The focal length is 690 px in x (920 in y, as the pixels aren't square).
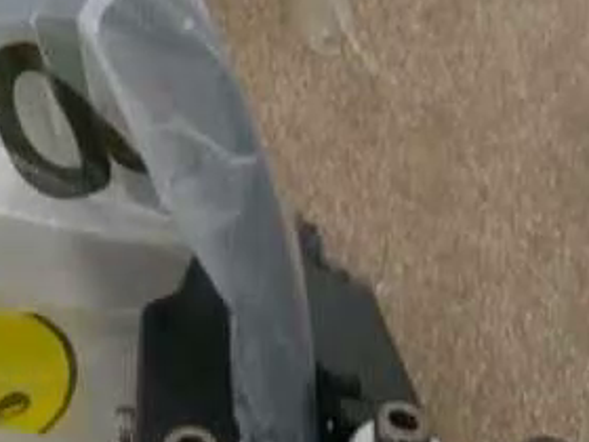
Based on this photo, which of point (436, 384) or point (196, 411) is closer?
point (196, 411)

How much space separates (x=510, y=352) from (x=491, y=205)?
0.063m

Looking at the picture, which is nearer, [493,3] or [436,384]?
[436,384]

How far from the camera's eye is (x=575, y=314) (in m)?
0.369

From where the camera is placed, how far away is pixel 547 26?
1.402 ft

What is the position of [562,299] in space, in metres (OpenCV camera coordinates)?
(0.132, 0.031, 0.372)

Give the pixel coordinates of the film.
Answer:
(236, 224)

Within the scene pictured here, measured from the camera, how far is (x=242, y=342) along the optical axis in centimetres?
10.0

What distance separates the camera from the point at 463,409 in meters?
0.361

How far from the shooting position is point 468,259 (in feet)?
1.272

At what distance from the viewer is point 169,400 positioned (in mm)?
99

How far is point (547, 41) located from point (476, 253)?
107 mm

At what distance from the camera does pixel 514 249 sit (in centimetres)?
38.5

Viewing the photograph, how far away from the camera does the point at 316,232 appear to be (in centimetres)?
40.5

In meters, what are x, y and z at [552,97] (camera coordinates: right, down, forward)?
(0.139, -0.050, 0.411)

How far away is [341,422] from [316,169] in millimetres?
324

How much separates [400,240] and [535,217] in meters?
0.069
